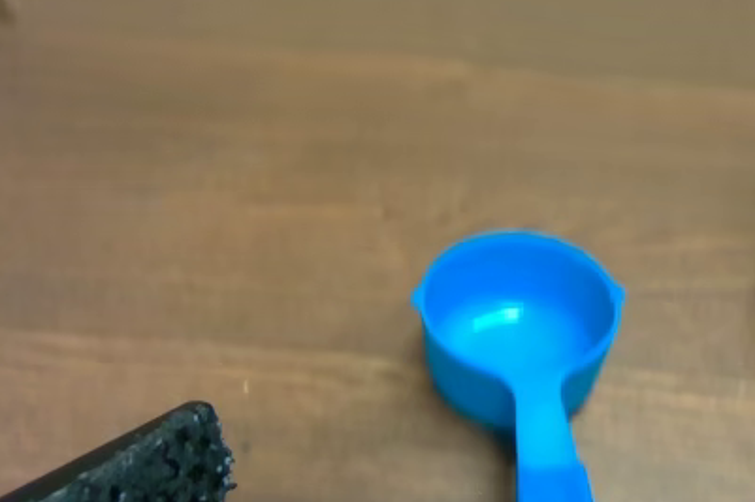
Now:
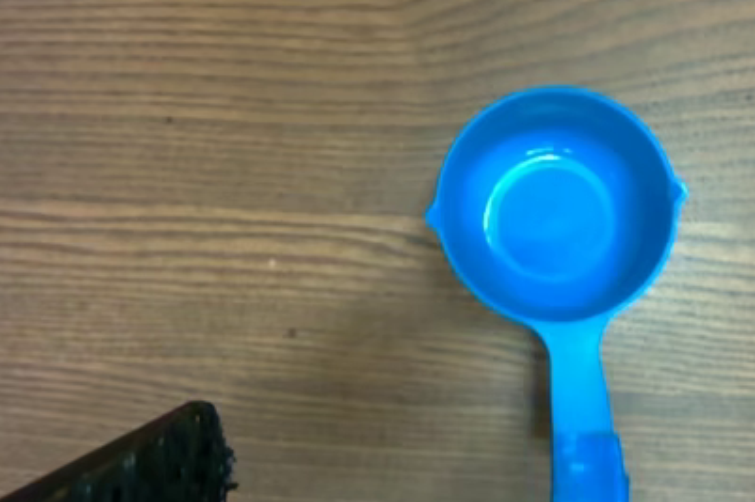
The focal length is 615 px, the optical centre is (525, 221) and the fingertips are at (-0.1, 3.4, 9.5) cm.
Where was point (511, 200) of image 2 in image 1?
[478, 324]
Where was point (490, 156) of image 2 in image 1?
[463, 288]
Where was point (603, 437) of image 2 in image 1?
[571, 470]
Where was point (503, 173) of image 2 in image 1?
[472, 308]
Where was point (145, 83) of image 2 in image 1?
[178, 264]
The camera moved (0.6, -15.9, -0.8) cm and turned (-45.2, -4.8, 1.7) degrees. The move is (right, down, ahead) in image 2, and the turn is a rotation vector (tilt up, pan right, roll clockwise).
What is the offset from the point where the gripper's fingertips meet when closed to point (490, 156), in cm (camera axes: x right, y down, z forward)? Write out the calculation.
Match in image 1: (463, 288)
Lens distortion: small
Without the rotation = (463, 288) rotated by (45.2, 4.8, -1.7) degrees = (502, -274)
Parallax in y = -274 − 156 = -430 px
Pixels from centre = -274 − 221 = -495 px
Depth = (focal length × move down − pixels from centre × move ahead) ÷ parallax = (615 × (-15.9) − (-495) × (-0.8)) ÷ (-430) = (-9778.5 − 396) ÷ (-430) = -10174.5 ÷ (-430) = 23.7 cm
Right of the camera = (x − centre x) × depth ÷ focal length = (490 − 525) × 23.7 ÷ 615 = -1.3 cm
Down from the camera = (y − centre y) × depth ÷ focal length = (156 − 221) × 23.7 ÷ 615 = -2.5 cm
From the fingertips = (right, down, depth) − fingertips = (-1.3, -2.5, 23.7) − (-0.1, 3.4, 9.5) = (-1.2, -5.9, 14.2) cm
Would closing now pinch that exact spot? no
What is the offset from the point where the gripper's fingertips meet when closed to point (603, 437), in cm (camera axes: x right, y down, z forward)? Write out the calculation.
Match in image 1: (571, 470)
Lens distortion: small
Without the rotation = (571, 470) rotated by (45.2, 4.8, -1.7) degrees = (627, -45)
Parallax in y = -45 − 437 = -482 px
Pixels from centre = -45 − 221 = -266 px
Depth = (focal length × move down − pixels from centre × move ahead) ÷ parallax = (615 × (-15.9) − (-266) × (-0.8)) ÷ (-482) = (-9778.5 − 212.8) ÷ (-482) = -9991.3 ÷ (-482) = 20.7 cm
Right of the camera = (x − centre x) × depth ÷ focal length = (603 − 525) × 20.7 ÷ 615 = 2.6 cm
Down from the camera = (y − centre y) × depth ÷ focal length = (437 − 221) × 20.7 ÷ 615 = 7.3 cm
From the fingertips = (right, down, depth) − fingertips = (2.6, 7.3, 20.7) − (-0.1, 3.4, 9.5) = (2.7, 3.9, 11.2) cm
Would closing now pinch that exact spot? no
